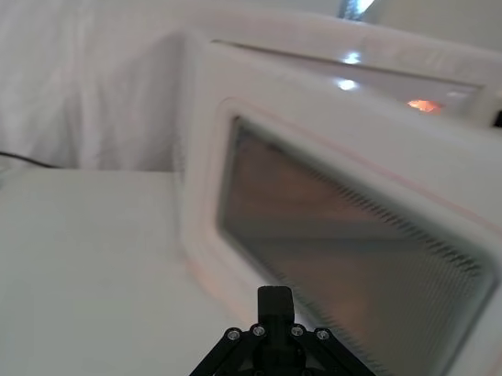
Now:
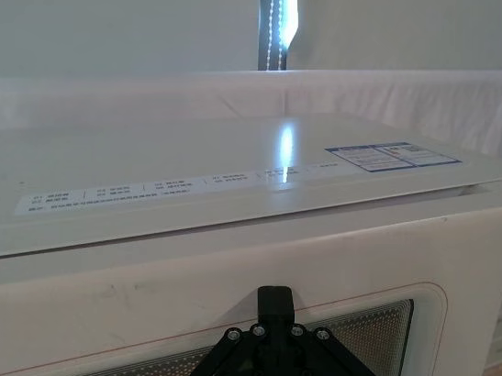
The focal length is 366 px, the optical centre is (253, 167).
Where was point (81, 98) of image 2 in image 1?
[234, 15]
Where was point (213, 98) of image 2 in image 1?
[315, 33]
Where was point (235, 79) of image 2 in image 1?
[331, 22]
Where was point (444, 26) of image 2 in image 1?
[495, 16]
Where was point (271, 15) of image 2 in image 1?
out of view
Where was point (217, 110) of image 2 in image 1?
[316, 42]
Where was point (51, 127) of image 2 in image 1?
[215, 30]
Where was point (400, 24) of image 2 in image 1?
[457, 8]
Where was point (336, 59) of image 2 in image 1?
[398, 28]
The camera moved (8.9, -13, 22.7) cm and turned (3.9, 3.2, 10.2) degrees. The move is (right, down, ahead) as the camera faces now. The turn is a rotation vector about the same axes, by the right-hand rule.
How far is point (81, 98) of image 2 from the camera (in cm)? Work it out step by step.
Match in image 1: (234, 15)
Lens distortion: small
With the camera's turn undone = (234, 15) rotated by (-3.9, -3.2, -10.2) degrees = (190, 50)
Parallax in x = 190 − 81 = 109 px
Pixels from centre = 190 − 253 = -63 px
Depth = (focal length × move right − pixels from centre × move ahead) / parallax = (366 × 8.9 − (-63) × 22.7) / 109 = (3257.4 − (-1430.1)) / 109 = 4687.5 / 109 = 43.0 cm
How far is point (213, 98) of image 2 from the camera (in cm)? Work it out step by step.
Match in image 1: (315, 33)
Lens distortion: small
With the camera's turn undone = (315, 33) rotated by (-3.9, -3.2, -10.2) degrees = (271, 54)
Parallax in x = 271 − 213 = 58 px
Pixels from centre = 271 − 253 = 18 px
Depth = (focal length × move right − pixels from centre × move ahead) / parallax = (366 × 8.9 − 18 × 22.7) / 58 = (3257.4 − 408.6) / 58 = 2848.8 / 58 = 49.1 cm
